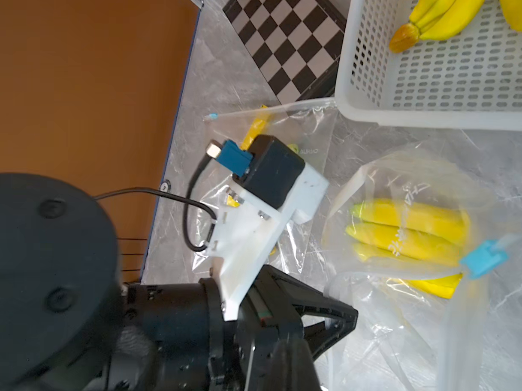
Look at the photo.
Is the white basket at [499, 79] beyond where the jaws end up after a 20 cm advance along their pointing direction? -> Yes.
How far above or below the gripper's pointing line does the white basket at [499, 79] sit in the in-hand camera? -> Up by 4.4 cm.
left shift needed to align gripper with the white basket at [499, 79]? -> No.
